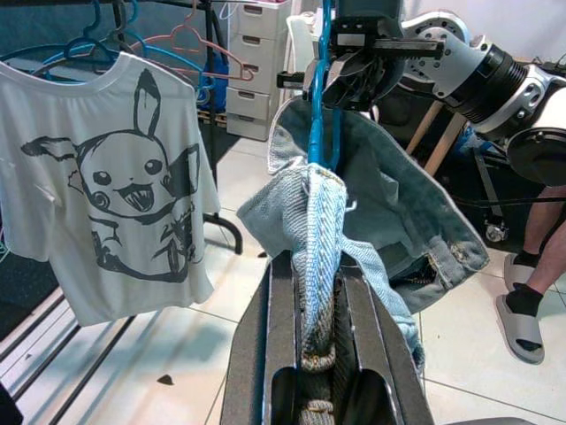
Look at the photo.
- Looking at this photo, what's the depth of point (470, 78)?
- 30.1cm
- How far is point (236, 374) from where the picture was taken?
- 6.6cm
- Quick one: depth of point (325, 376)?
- 7.6cm
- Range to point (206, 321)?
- 109.1cm
